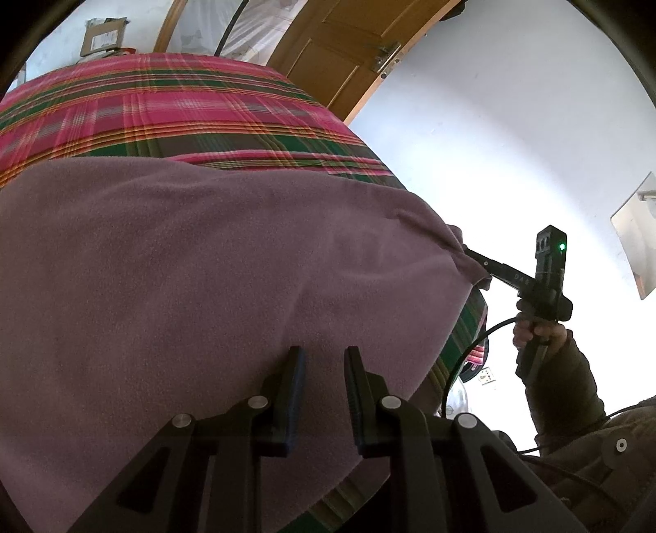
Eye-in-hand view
1. the depth at the surface at (377, 270)? Roughly is fine. Write numbers in words.
Nineteen centimetres
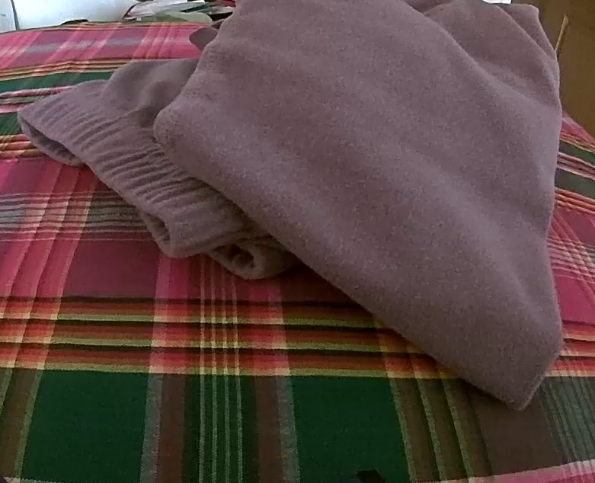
2. the depth at the surface at (307, 286)? Roughly is fine. Write numbers in words.
Twenty centimetres
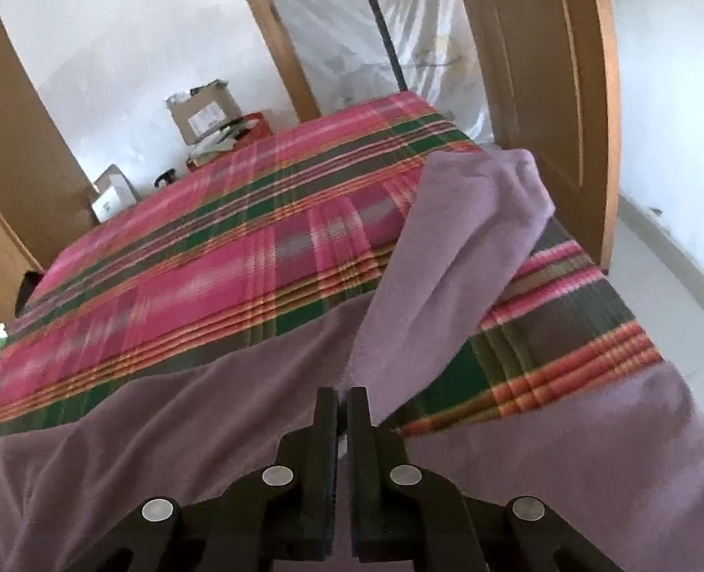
3. the depth at the surface at (215, 285)? Roughly is fine. Write numbers in words.
Thirty-four centimetres
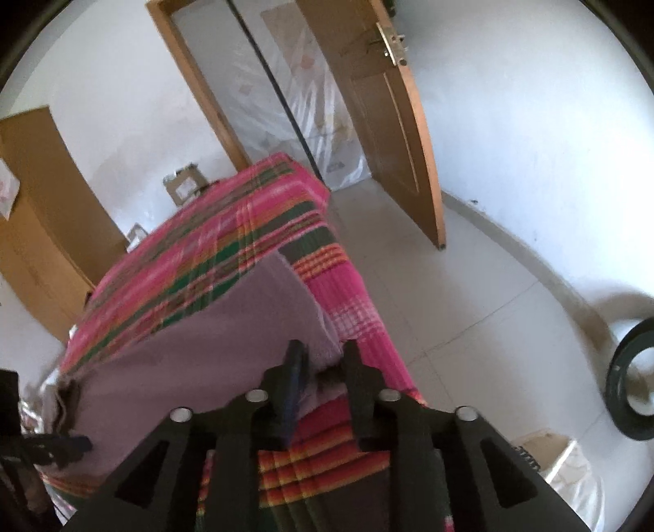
4. the depth at the surface at (191, 90)? Roughly is fine. Write numbers in words.
Ninety-eight centimetres
